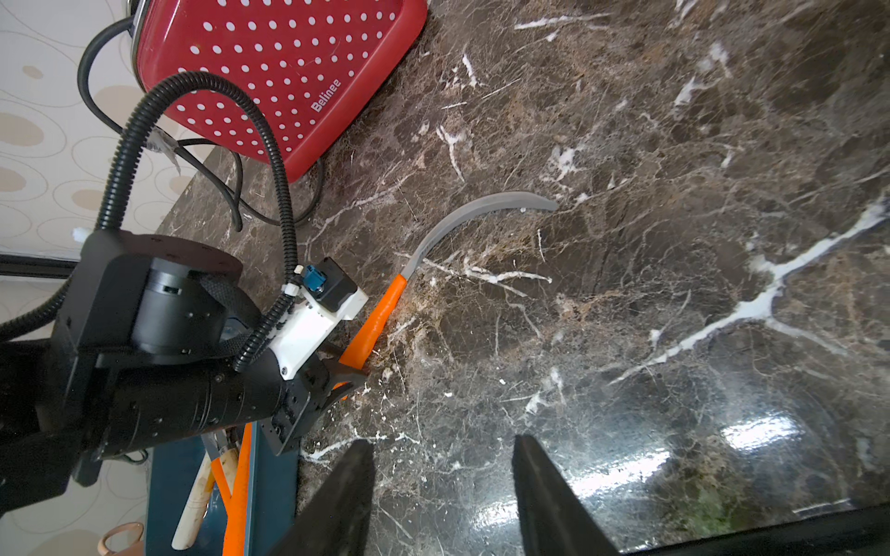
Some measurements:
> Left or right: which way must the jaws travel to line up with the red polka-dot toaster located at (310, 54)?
left
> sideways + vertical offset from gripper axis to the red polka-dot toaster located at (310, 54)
left 137 millimetres; up 134 millimetres
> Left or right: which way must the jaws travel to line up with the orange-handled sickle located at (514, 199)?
right
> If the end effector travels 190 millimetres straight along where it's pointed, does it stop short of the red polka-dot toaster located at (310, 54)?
yes
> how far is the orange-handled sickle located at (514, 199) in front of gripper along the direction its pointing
222 millimetres
